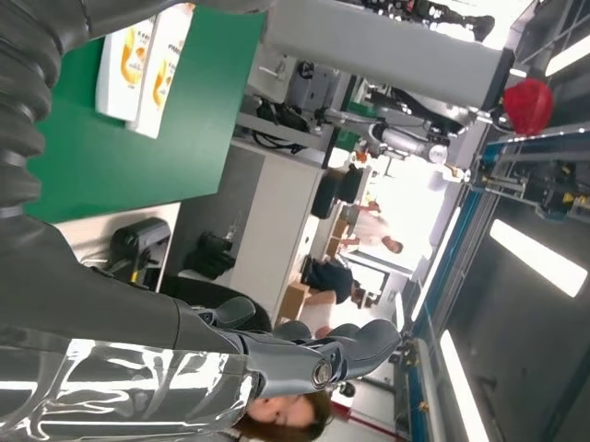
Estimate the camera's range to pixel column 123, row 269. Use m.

0.60 m

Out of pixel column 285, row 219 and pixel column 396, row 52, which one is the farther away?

pixel column 285, row 219

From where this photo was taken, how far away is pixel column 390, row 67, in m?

1.60 m

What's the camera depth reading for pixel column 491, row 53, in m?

1.46 m

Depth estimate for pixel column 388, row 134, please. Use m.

1.86 m

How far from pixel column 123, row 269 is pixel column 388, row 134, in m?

1.52 m

